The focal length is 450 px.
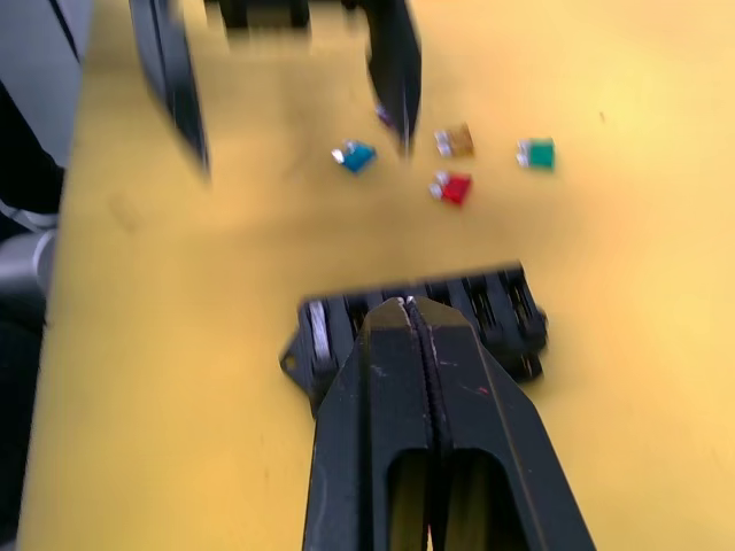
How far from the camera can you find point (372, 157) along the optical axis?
24.6 centimetres

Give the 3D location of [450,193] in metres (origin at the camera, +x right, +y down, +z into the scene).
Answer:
(0.041, -0.044, 0.228)

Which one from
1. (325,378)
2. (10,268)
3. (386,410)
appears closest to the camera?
(386,410)

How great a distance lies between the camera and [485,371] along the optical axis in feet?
0.226

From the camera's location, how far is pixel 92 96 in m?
0.265

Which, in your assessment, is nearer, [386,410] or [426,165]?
[386,410]

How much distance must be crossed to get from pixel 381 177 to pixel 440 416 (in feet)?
0.629

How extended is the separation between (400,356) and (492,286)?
0.366 ft

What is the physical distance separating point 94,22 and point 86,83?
0.213 ft

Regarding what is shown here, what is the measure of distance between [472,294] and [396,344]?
0.355 ft

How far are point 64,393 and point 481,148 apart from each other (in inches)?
9.14

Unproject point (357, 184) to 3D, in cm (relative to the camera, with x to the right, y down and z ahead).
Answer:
(-0.6, -5.0, 23.6)

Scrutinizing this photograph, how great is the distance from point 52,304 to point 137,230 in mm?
49

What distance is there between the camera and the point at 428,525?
67 mm

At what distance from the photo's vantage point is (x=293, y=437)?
0.169 m

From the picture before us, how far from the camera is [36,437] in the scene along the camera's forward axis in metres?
0.169

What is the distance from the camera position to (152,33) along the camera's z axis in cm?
15.1

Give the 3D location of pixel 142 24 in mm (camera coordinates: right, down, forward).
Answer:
(-78, -88, 152)

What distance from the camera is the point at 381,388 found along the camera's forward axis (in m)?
0.065

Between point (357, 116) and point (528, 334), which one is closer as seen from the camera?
point (528, 334)

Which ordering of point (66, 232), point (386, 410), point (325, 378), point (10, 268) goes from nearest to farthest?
point (386, 410) → point (325, 378) → point (66, 232) → point (10, 268)

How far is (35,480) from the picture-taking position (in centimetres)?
16.2

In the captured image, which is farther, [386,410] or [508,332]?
[508,332]
